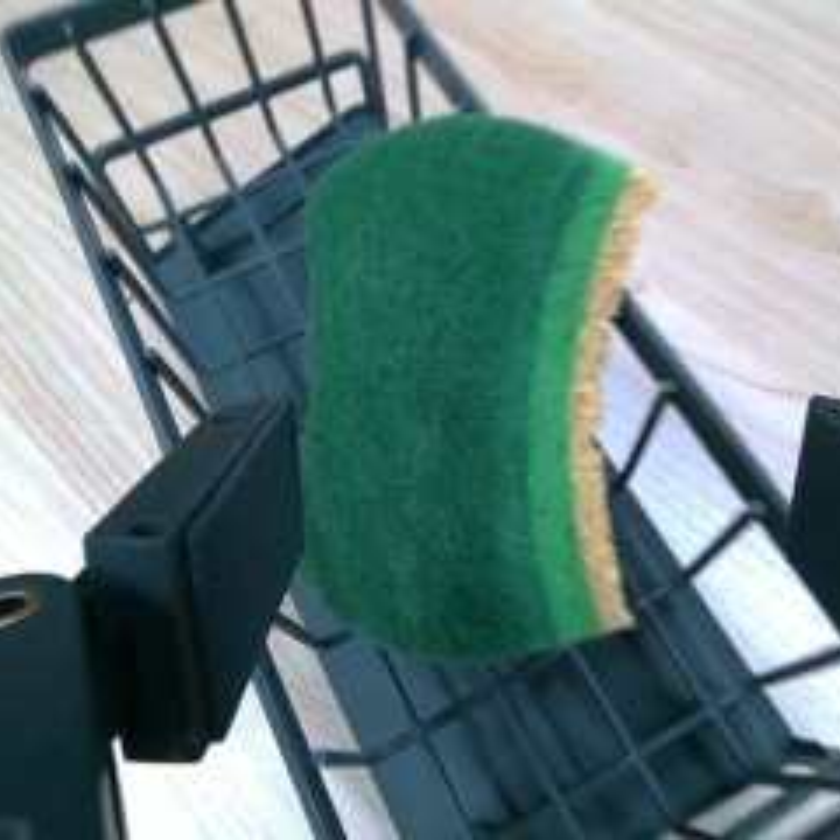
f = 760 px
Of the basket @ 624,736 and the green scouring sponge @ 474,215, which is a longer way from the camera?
the basket

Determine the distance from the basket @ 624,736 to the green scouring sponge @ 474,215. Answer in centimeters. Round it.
12 centimeters

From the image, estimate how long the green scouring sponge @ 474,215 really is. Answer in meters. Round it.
0.10 meters

